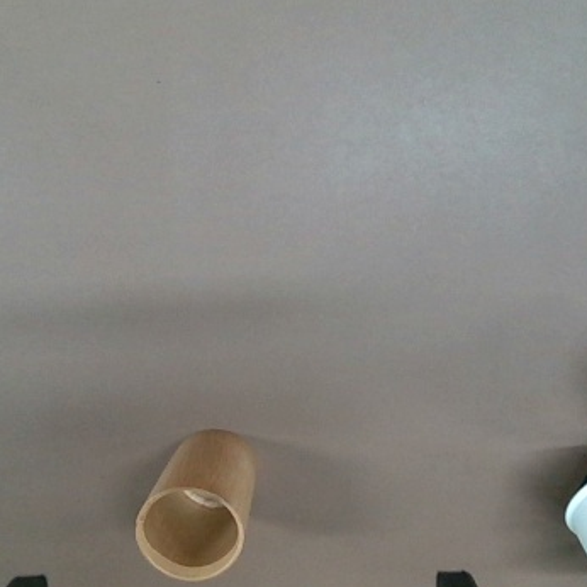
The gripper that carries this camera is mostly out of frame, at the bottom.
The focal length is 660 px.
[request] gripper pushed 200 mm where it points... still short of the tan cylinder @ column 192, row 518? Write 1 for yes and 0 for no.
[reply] 1
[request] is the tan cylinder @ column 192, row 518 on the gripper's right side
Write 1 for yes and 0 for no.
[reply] 0
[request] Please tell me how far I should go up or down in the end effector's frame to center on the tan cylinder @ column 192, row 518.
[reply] 142 mm down
